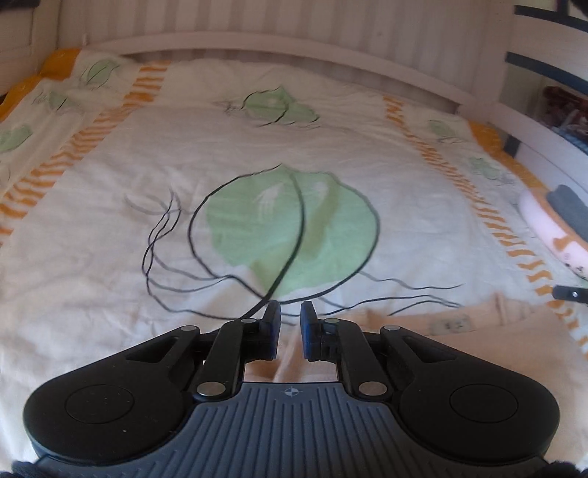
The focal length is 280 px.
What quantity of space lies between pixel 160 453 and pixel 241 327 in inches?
2.32

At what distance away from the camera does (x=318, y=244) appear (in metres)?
0.297

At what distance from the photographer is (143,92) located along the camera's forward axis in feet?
2.087

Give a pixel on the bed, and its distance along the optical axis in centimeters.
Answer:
(110, 257), 23.7 centimeters

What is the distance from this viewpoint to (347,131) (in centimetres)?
64.8

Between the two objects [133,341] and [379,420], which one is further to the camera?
[133,341]

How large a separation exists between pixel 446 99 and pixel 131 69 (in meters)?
1.281

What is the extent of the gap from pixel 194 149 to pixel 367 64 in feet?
2.638

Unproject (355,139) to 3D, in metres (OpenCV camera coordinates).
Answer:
(0.152, -0.255, 0.606)

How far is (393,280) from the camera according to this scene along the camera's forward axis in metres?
0.269

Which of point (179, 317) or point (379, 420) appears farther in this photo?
point (179, 317)

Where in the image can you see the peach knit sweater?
(488,330)

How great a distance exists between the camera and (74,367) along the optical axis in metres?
0.143

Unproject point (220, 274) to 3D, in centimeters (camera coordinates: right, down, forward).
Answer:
(-6.7, 2.6, 25.4)

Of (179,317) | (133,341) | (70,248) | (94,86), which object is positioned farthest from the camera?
(94,86)

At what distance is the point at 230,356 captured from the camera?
7.4 cm

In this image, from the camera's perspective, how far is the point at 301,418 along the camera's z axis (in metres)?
0.051

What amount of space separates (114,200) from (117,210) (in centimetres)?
2.7

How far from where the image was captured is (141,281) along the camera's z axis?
0.224 metres
